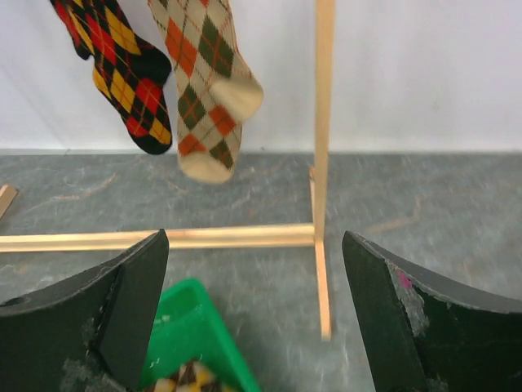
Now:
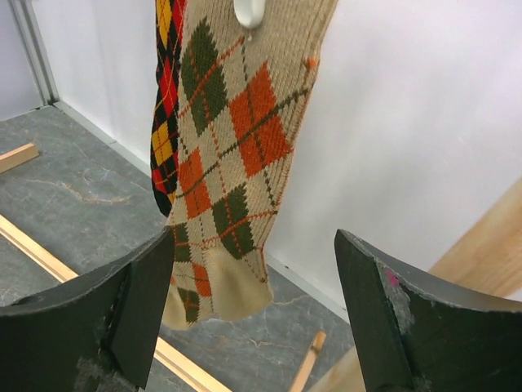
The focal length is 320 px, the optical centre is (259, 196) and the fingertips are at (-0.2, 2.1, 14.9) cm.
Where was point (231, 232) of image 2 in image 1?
[217, 55]
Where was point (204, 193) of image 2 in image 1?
[189, 46]
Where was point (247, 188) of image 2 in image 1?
[209, 14]
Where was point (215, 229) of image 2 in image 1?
[208, 65]
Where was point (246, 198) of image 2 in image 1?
[212, 21]
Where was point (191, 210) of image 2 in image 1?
[187, 68]
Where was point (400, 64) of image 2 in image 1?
out of view
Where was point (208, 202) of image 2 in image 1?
[194, 50]
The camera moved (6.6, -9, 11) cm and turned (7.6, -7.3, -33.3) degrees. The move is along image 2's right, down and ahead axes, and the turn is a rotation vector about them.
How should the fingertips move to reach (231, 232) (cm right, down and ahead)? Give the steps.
Same point in image 1: (217, 55)
Lens distortion: small
With the camera's turn undone = (217, 55) rotated by (-7.6, 7.3, 33.3) degrees = (326, 112)
Disparity in y = 112 − 232 = -120 px
Pixels from centre = 112 − 196 = -84 px
Depth = (focal length × move down − pixels from centre × move ahead) ÷ disparity = (320 × (-9) − (-84) × 11) ÷ (-120) = (-2880 − (-924)) ÷ (-120) = -1956 ÷ (-120) = 16.3 cm
Right of the camera = (x − centre x) × depth ÷ focal length = (231 − 259) × 16.3 ÷ 320 = -1.4 cm
Down from the camera = (y − centre y) × depth ÷ focal length = (232 − 196) × 16.3 ÷ 320 = 1.8 cm
From the fingertips = (right, down, depth) − fingertips = (-1.4, 1.8, 16.3) − (-0.2, 2.1, 14.9) = (-1.2, -0.3, 1.4) cm
Would the fingertips close on that exact spot? maybe
